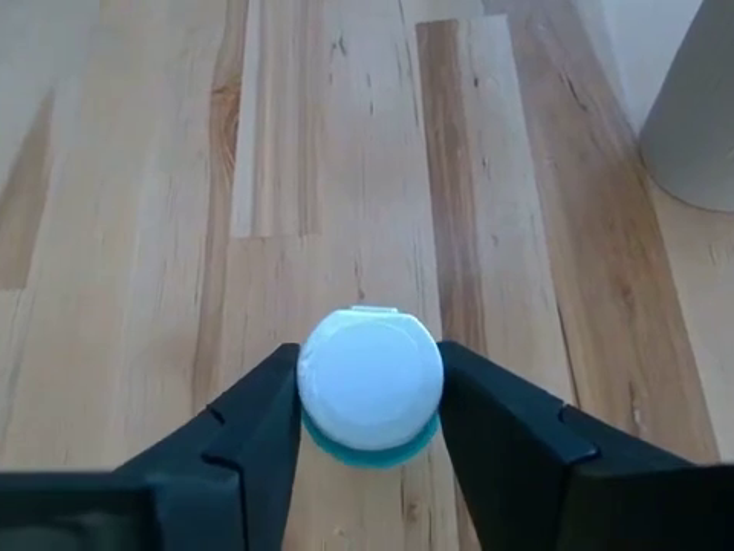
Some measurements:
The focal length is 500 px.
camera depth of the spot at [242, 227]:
8 inches
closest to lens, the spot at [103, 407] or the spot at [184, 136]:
The spot at [103, 407]
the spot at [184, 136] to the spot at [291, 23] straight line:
3 inches
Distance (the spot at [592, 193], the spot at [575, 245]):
1 inch
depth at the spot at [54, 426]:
7 inches
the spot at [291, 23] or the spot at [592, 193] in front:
The spot at [592, 193]
